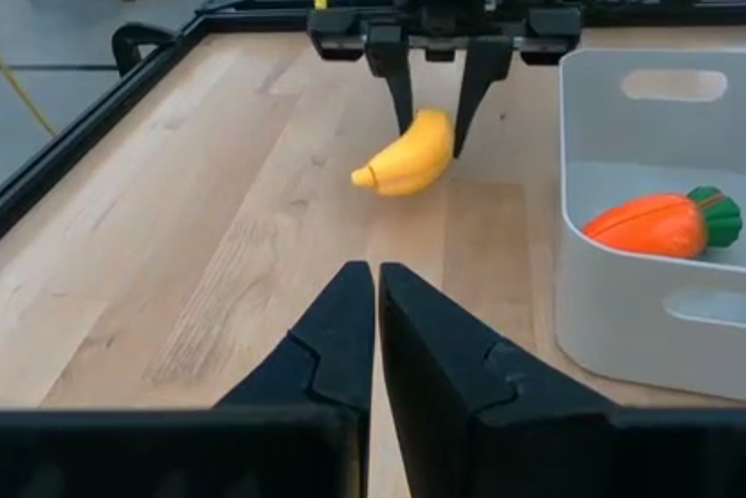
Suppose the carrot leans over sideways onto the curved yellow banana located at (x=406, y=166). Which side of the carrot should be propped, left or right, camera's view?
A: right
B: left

B

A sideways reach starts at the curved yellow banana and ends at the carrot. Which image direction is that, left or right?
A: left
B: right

B

